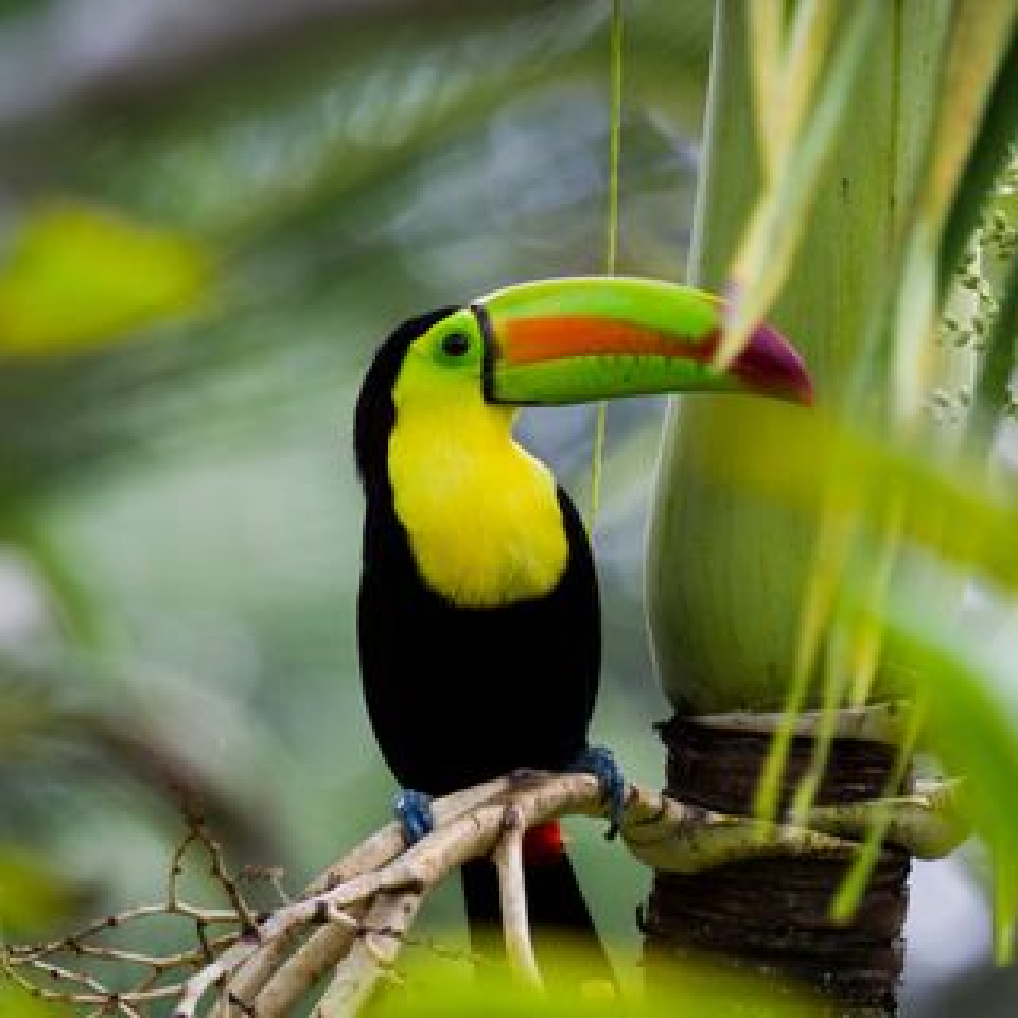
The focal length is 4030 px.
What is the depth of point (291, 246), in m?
2.31
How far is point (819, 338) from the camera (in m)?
1.34
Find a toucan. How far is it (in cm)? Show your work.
Location: (507, 539)
Edge pixels: (475, 946), (571, 278)
Apparent size = sqrt((571 - 475)^2 + (946 - 278)^2) = 675 px
Real size ≈ 29.0 cm
Distance from the camera = focal length * real size / apparent size = 4030 * 29.0 / 675 = 173.1 cm
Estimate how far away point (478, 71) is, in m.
2.21
